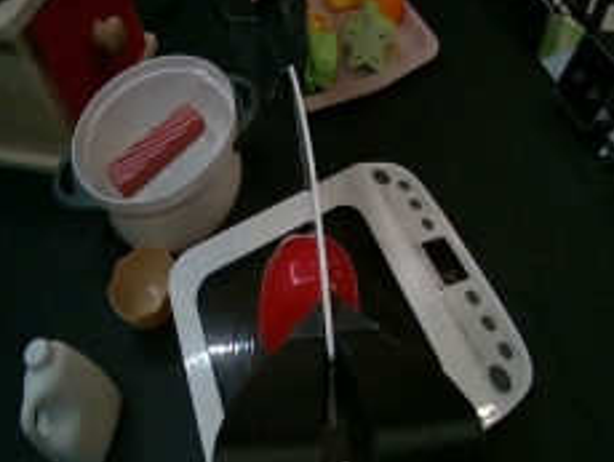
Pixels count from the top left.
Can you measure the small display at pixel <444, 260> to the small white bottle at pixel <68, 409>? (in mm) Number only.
199
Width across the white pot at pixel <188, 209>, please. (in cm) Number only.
11
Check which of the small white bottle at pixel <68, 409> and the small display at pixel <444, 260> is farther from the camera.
small display
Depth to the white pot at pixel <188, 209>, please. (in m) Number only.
0.25
